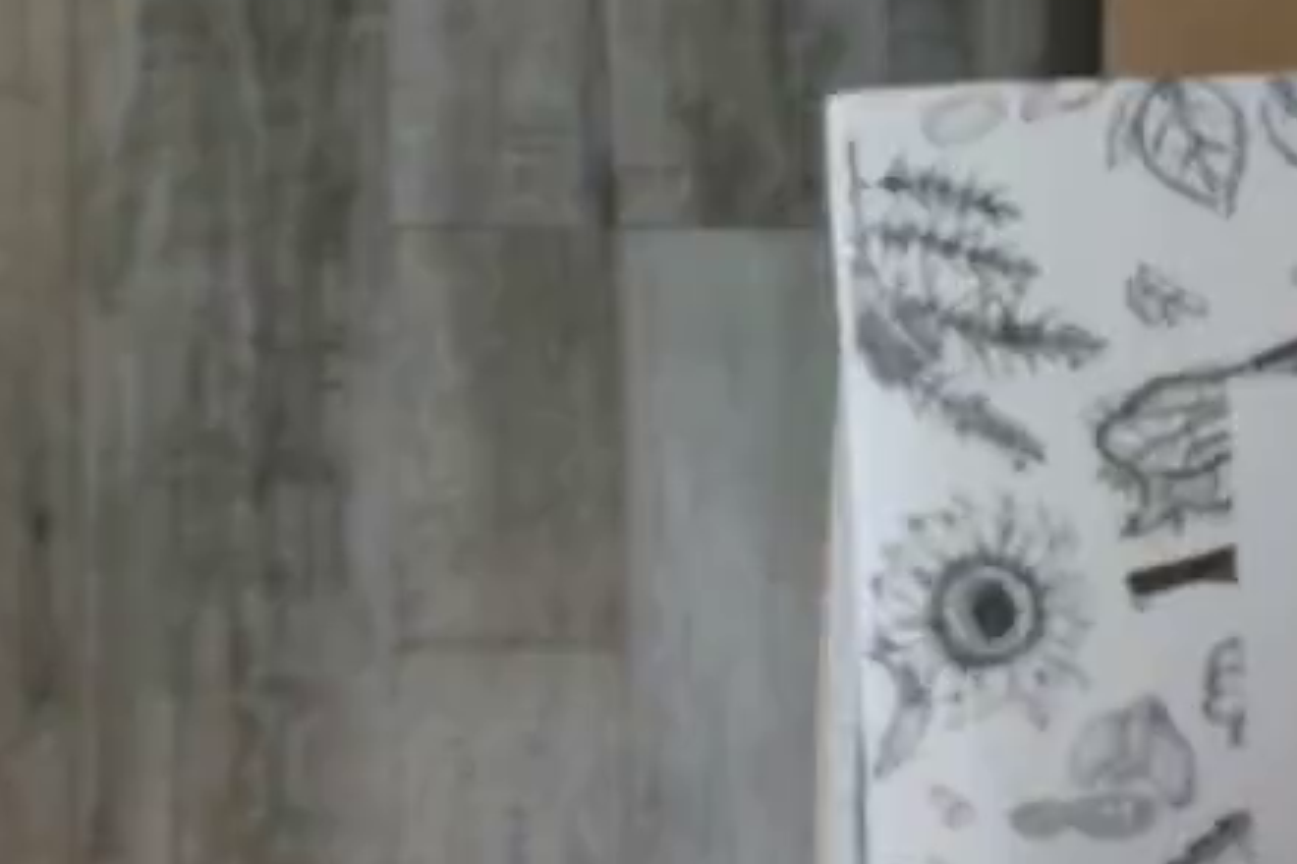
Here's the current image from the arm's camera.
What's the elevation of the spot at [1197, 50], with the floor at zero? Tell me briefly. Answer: Measured up from the floor, the spot at [1197, 50] is at 7.4 centimeters.
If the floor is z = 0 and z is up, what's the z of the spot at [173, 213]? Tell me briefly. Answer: Measured up from the floor, the spot at [173, 213] is at 0.0 centimeters.
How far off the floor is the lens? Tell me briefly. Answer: The lens's height over the floor is 40.8 centimeters.
